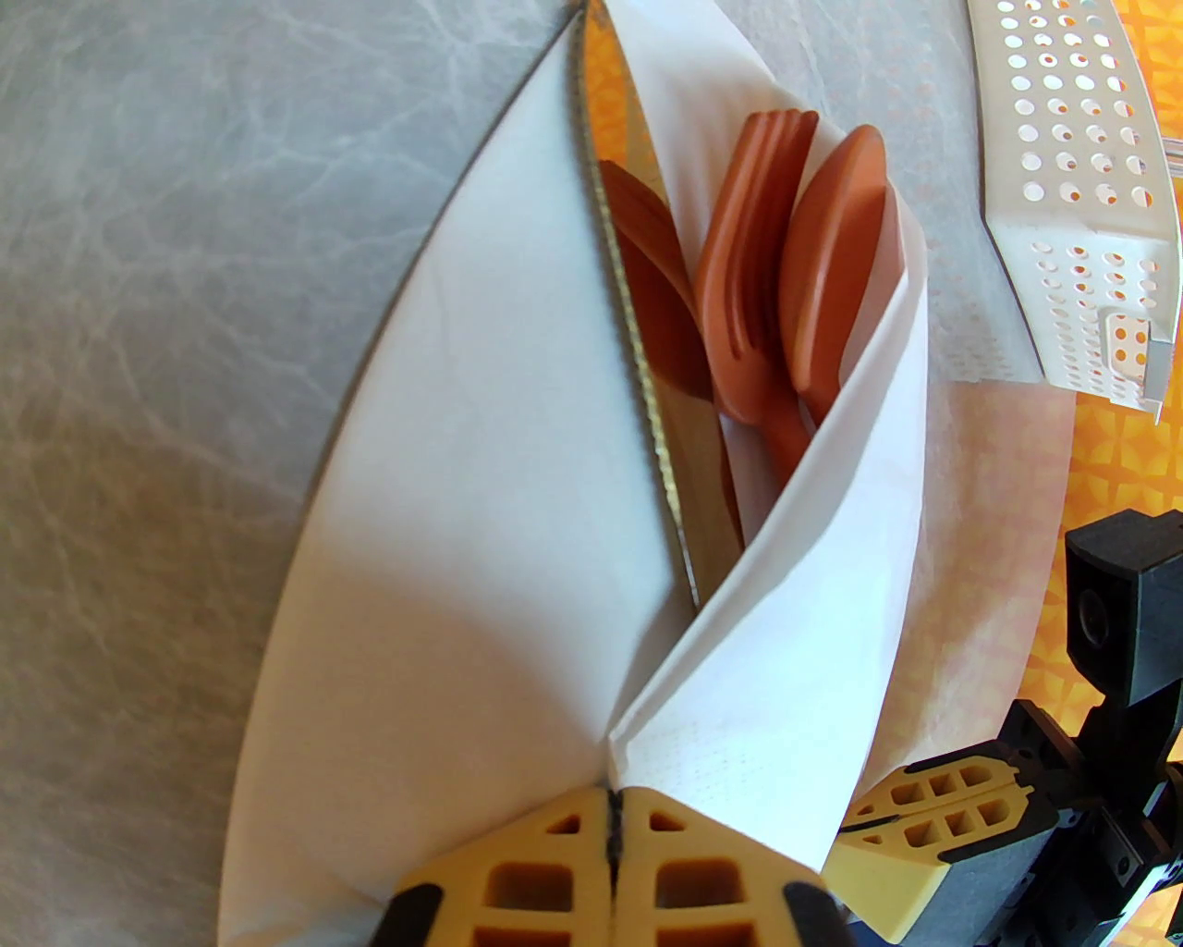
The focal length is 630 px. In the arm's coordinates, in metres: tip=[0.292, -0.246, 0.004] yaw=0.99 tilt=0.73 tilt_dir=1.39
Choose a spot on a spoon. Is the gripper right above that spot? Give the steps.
Spoon: pixel (837, 258)
Going straight down, the gripper lands at: (562, 780)
Gap right in the picture ≈ 0.027 m
Gap up in the picture ≈ 0.080 m
Picture right, in the arm's axes = (cos(yaw), sin(yaw)) = (cos(0.99), sin(0.99)) = (0.549, 0.836)
Picture up, in the arm's axes = (-sin(yaw), cos(yaw)) = (-0.836, 0.549)
Move = gap right * picture right + gap up * picture up = 0.027 * (0.549, 0.836) + 0.080 * (-0.836, 0.549) = (-0.052, 0.066) m
Goal = tip + move = (0.292, -0.246) + (-0.052, 0.066) = (0.240, -0.180) m
Distance to move = sqrt((-0.052)^2 + 0.066^2) = 0.084 m
Lined up (within 0.02 m)? 0.084 >= 0.02, so no
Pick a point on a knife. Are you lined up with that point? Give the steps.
Knife: pixel (648, 368)
Going straight down, the gripper lands at: (562, 780)
Gap right in the picture ≈ 0.007 m
Gap up in the picture ≈ 0.063 m
Picture right, in the arm's axes = (cos(yaw), sin(yaw)) = (cos(0.99), sin(0.99)) = (0.549, 0.836)
Picture up, in the arm's axes = (-sin(yaw), cos(yaw)) = (-0.836, 0.549)
Move = gap right * picture right + gap up * picture up = 0.007 * (0.549, 0.836) + 0.063 * (-0.836, 0.549) = (-0.049, 0.040) m
Goal = tip + move = (0.292, -0.246) + (-0.049, 0.040) = (0.243, -0.206) m
Distance to move = sqrt((-0.049)^2 + 0.040^2) = 0.063 m
Lined up (within 0.02 m)? 0.063 >= 0.02, so no
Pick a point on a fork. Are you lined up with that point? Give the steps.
Fork: pixel (747, 277)
Going straight down, the gripper lands at: (562, 780)
Gap right in the picture ≈ 0.019 m
Gap up in the picture ≈ 0.076 m
Picture right, in the arm's axes = (cos(yaw), sin(yaw)) = (cos(0.99), sin(0.99)) = (0.549, 0.836)
Picture up, in the arm's axes = (-sin(yaw), cos(yaw)) = (-0.836, 0.549)
Move = gap right * picture right + gap up * picture up = 0.019 * (0.549, 0.836) + 0.076 * (-0.836, 0.549) = (-0.053, 0.058) m
Goal = tip + move = (0.292, -0.246) + (-0.053, 0.058) = (0.239, -0.188) m
Distance to move = sqrt((-0.053)^2 + 0.058^2) = 0.079 m
Lined up (within 0.02 m)? 0.079 >= 0.02, so no
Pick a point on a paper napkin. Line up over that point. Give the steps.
Paper napkin: pixel (479, 463)
Going straight down, the gripper lands at: (562, 780)
Gap right in the picture ≈ -0.014 m
Gap up in the picture ≈ 0.053 m
Picture right, in the arm's axes = (cos(yaw), sin(yaw)) = (cos(0.99), sin(0.99)) = (0.549, 0.836)
Picture up, in the arm's axes = (-sin(yaw), cos(yaw)) = (-0.836, 0.549)
Move = gap right * picture right + gap up * picture up = -0.014 * (0.549, 0.836) + 0.053 * (-0.836, 0.549) = (-0.052, 0.017) m
Goal = tip + move = (0.292, -0.246) + (-0.052, 0.017) = (0.240, -0.229) m
Distance to move = sqrt((-0.052)^2 + 0.017^2) = 0.055 m
Lined up to begin with (within 0.02 m)? 0.055 >= 0.02, so no
